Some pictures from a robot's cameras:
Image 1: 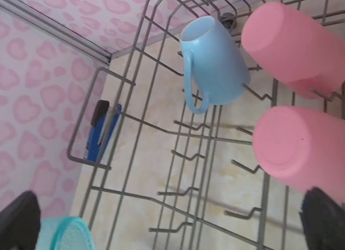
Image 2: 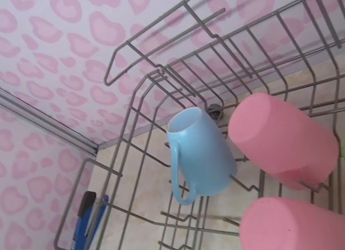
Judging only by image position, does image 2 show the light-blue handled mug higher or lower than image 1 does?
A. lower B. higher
A
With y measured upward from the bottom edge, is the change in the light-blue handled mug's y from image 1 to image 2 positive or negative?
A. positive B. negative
B
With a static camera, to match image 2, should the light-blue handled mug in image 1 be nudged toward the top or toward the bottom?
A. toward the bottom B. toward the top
A
